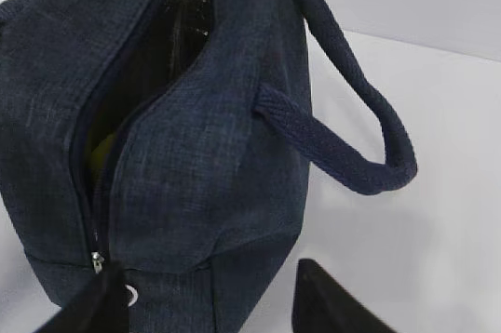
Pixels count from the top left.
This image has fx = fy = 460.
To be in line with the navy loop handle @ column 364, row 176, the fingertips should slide 7 centimetres to the right.
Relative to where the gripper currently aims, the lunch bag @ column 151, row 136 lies 2 centimetres to the left and 2 centimetres up.
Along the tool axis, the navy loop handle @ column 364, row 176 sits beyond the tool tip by 8 centimetres.
